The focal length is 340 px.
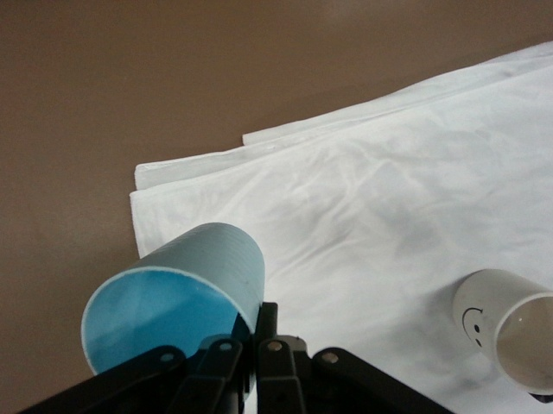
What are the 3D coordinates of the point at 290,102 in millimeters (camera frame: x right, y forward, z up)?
(12, 360, 117)

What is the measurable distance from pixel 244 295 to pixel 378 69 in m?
0.314

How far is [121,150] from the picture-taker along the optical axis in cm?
35.5

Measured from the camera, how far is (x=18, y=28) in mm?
344

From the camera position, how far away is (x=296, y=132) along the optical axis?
1.172 ft

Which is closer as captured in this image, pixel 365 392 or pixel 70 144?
pixel 365 392

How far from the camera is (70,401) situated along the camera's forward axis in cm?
9.1

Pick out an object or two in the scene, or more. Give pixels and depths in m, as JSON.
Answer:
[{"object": "blue cup", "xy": [176, 293], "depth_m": 0.207}]

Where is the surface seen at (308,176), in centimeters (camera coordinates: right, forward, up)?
(3.1, 35.8, 3.7)

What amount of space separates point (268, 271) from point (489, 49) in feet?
1.130

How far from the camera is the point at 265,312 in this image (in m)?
0.148

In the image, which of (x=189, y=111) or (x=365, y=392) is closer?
(x=365, y=392)

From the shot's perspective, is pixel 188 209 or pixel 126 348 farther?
pixel 188 209

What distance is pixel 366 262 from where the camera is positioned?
1.199 feet

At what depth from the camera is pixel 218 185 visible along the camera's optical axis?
355 millimetres

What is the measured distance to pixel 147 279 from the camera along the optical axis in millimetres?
190

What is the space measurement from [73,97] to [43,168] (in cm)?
8.2

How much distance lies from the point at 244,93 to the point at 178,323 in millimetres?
252
